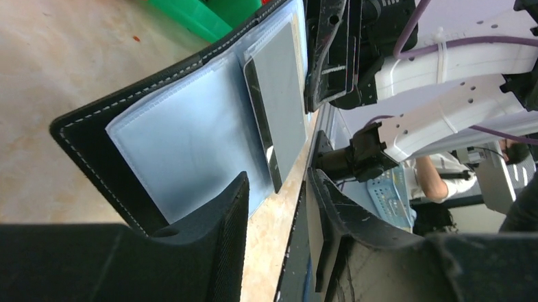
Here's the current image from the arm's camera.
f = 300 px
- the card holder seen at column 77, row 129 lateral offset: 6.1 centimetres to the left
